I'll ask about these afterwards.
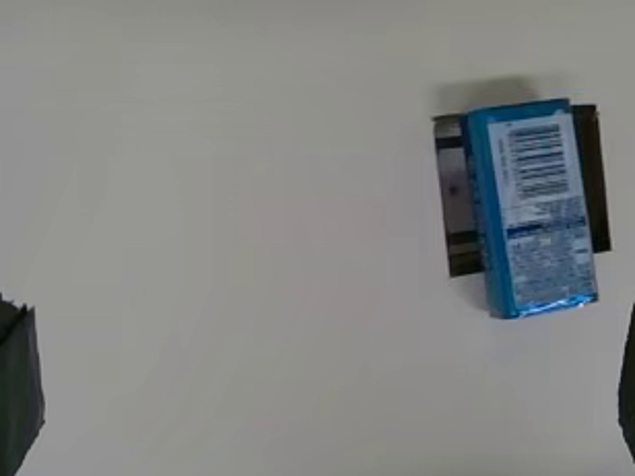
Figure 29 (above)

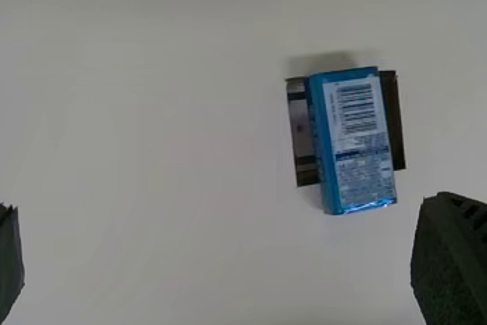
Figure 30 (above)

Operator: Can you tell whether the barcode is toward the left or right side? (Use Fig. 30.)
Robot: right
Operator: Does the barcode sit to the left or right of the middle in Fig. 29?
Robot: right
